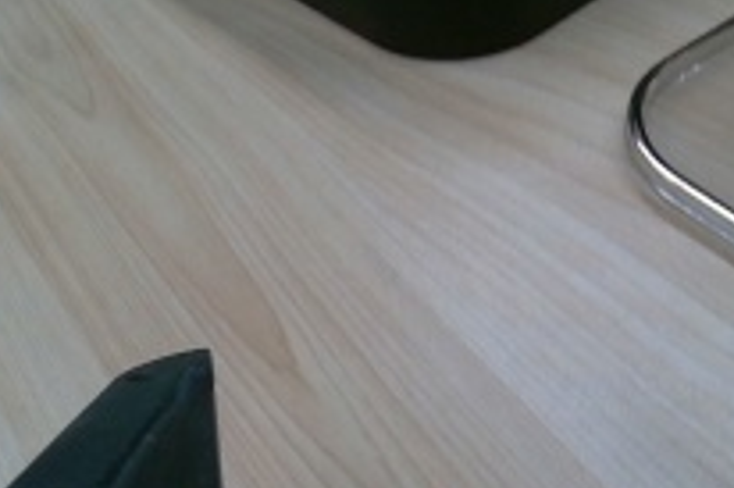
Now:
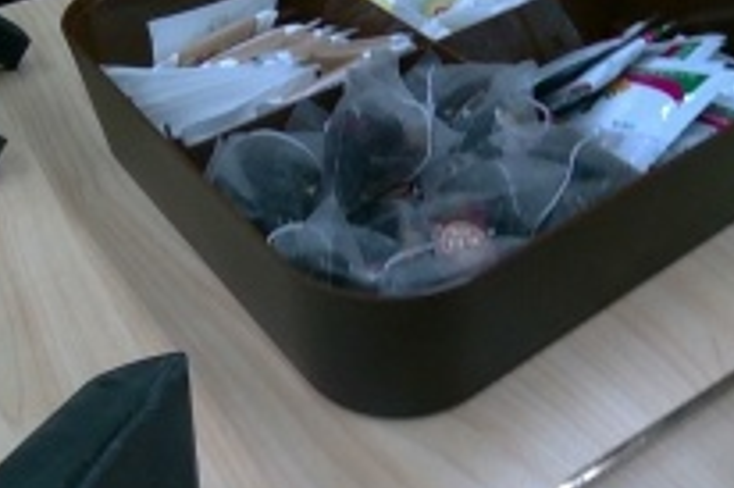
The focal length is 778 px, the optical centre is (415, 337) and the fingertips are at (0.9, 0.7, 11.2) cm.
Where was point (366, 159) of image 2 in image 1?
out of view
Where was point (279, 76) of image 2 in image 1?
out of view
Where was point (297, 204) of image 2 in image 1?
out of view
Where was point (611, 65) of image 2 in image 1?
out of view
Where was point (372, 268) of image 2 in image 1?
out of view
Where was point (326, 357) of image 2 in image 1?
[389, 8]
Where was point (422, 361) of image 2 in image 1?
out of view
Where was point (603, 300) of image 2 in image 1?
out of view
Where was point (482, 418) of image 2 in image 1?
[557, 49]
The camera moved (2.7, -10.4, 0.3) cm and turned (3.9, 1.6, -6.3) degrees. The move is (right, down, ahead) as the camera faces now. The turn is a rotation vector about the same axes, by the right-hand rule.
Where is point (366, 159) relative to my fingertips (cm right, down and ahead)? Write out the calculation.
In image 1: out of view, so can't triangulate
Depth ≈ 28.1 cm
Right of the camera = (x - centre x) × depth / focal length = (366 - 415) × 28.1 / 778 = -1.8 cm
Down from the camera = (y - centre y) × depth / focal length = (159 - 337) × 28.1 / 778 = -6.4 cm
From the fingertips = (right, down, depth) - fingertips = (-1.8, -6.4, 28.1) - (0.9, 0.7, 11.2) = (-2.7, -7.1, 16.9) cm
Would the fingertips close on that exact spot? no
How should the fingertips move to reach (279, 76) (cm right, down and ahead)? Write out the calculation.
In image 1: out of view, so can't triangulate
Depth ≈ 31.4 cm
Right of the camera = (x - centre x) × depth / focal length = (279 - 415) × 31.4 / 778 = -5.5 cm
Down from the camera = (y - centre y) × depth / focal length = (76 - 337) × 31.4 / 778 = -10.5 cm
From the fingertips = (right, down, depth) - fingertips = (-5.5, -10.5, 31.4) - (0.9, 0.7, 11.2) = (-6.4, -11.2, 20.2) cm
Would the fingertips close on that exact spot? no
